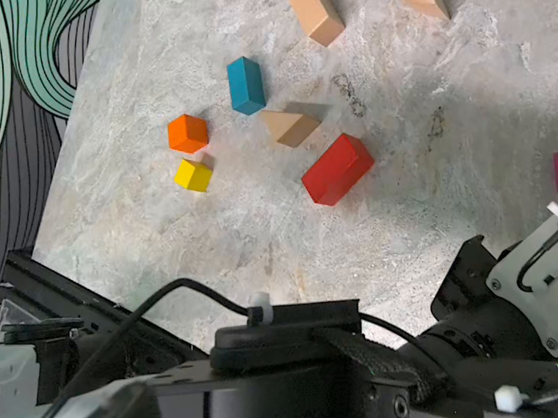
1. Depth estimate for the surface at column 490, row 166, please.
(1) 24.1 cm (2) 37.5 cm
2
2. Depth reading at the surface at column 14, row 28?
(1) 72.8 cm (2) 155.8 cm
1
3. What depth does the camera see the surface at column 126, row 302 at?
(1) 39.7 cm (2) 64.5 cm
2
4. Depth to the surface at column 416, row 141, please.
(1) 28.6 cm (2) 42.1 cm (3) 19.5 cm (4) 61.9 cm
2
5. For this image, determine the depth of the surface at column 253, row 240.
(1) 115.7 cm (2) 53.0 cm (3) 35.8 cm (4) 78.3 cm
2
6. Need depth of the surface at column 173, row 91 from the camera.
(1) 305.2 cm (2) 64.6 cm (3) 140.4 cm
2
